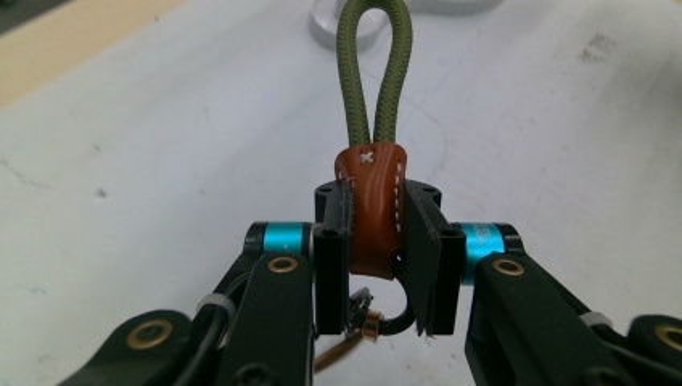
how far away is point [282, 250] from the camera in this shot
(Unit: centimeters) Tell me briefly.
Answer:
The camera sees point [282, 250] at a depth of 8.2 centimeters.
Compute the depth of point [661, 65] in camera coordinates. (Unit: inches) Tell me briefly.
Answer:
The camera is separated from point [661, 65] by 12.9 inches.
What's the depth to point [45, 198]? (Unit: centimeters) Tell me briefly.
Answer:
In this image, the depth of point [45, 198] is roughly 20.3 centimeters.
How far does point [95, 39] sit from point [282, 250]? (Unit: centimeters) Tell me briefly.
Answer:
Measured point to point, point [282, 250] and point [95, 39] are 29.1 centimeters apart.
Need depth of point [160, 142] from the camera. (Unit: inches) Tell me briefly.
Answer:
The z-distance from the camera to point [160, 142] is 9.0 inches.
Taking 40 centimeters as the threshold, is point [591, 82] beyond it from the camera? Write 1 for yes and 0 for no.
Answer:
0
